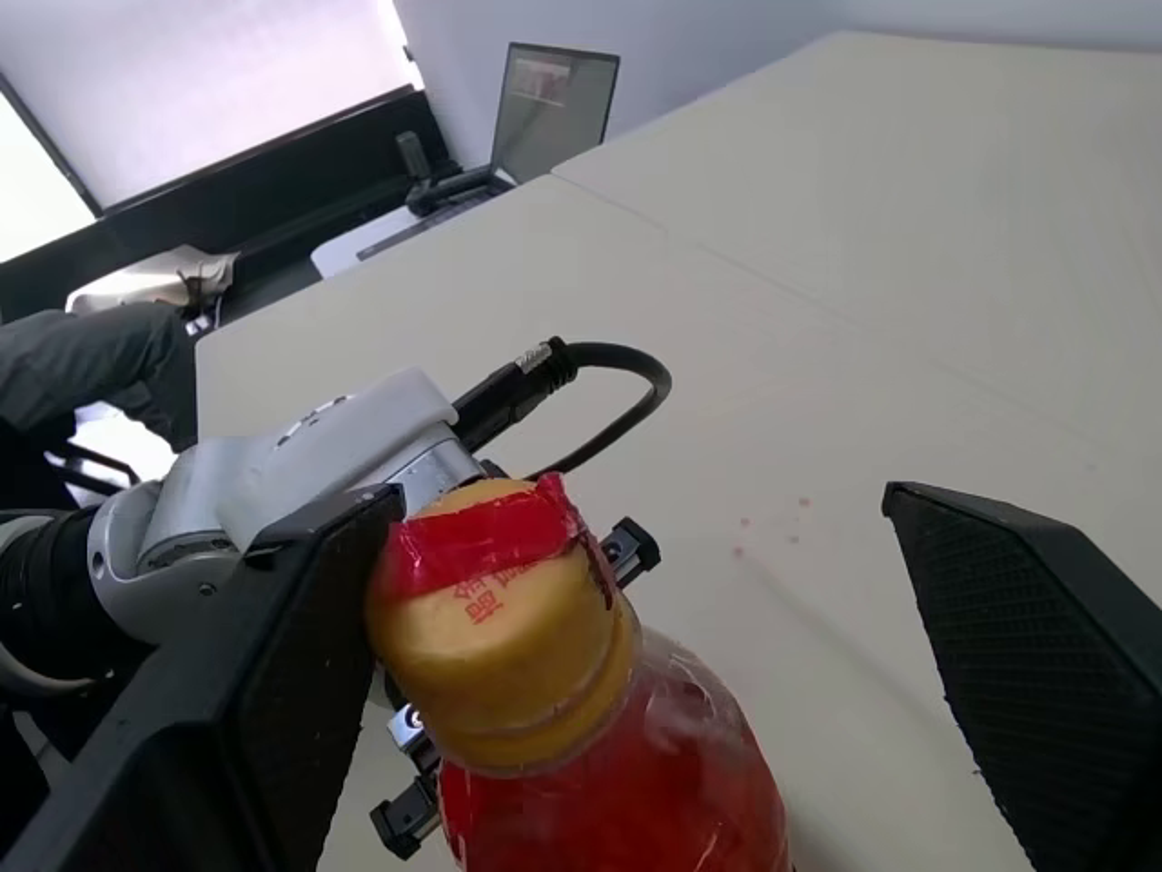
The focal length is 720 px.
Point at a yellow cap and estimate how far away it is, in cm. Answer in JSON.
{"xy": [514, 662], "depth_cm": 7.9}
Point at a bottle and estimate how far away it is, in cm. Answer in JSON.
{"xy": [600, 753], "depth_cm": 9.4}
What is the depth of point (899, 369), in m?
0.371
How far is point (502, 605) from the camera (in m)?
0.081
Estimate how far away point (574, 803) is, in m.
0.095
